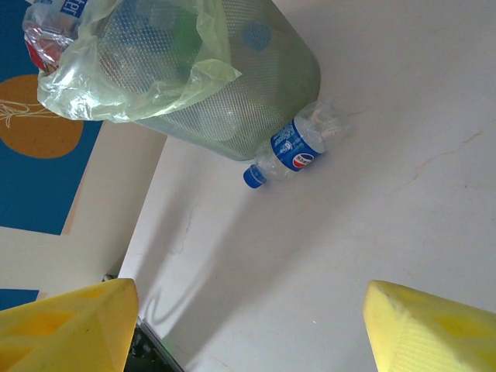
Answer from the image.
Side of the blue-labelled bottle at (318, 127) the gripper is on (as seen in the image): left
The blue-labelled bottle at (318, 127) is offset from the blue cap at (253, 177), in the camera's directions, by 7.1 cm right, 5.5 cm up and 7.2 cm back.
